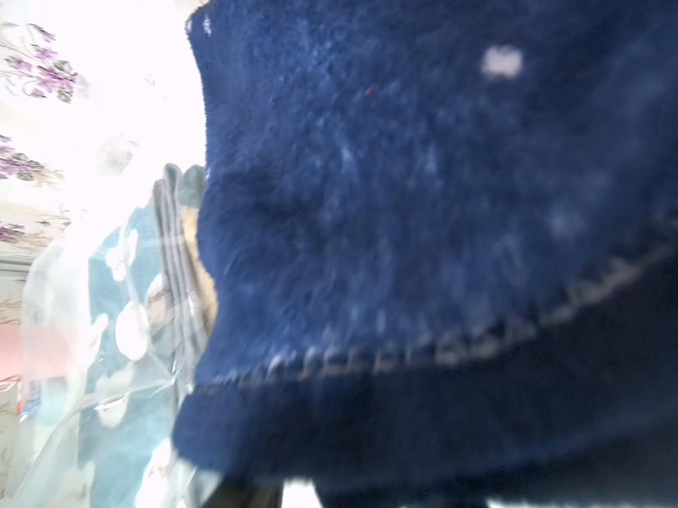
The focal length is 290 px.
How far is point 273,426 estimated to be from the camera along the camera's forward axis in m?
0.061

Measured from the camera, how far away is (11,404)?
613 mm

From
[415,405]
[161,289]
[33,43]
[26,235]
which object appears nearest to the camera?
[415,405]

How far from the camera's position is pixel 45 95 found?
42.9 centimetres

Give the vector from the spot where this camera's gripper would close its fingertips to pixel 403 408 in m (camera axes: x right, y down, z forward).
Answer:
(0.012, -0.022, -0.040)

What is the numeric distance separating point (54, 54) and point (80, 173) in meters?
0.225

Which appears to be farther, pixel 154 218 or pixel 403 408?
pixel 154 218

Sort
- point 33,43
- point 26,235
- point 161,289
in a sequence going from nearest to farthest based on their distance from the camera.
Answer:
point 161,289 → point 33,43 → point 26,235

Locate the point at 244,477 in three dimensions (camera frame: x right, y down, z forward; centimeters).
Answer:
(-2.1, 4.6, 6.2)

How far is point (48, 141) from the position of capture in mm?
485

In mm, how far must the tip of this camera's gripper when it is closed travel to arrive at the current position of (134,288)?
329

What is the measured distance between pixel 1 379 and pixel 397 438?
0.695 meters

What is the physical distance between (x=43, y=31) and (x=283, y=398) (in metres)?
0.570

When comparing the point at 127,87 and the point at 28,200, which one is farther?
the point at 28,200

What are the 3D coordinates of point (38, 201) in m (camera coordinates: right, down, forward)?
(-0.614, -0.100, 0.576)

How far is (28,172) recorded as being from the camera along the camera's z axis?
520 mm

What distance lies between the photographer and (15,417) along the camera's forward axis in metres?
0.610

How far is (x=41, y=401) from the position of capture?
20.24 inches

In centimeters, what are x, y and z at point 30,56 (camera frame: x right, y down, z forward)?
(-42.3, -25.2, 38.6)

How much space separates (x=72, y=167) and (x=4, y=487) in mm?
605

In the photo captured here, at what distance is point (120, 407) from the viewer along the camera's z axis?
288 mm

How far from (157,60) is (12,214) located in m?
0.469

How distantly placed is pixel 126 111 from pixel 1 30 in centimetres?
14.5

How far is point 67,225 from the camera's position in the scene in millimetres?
648

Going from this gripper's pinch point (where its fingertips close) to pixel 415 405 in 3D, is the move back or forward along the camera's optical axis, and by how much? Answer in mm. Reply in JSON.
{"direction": "back", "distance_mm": 40}

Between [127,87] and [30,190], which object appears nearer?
[127,87]
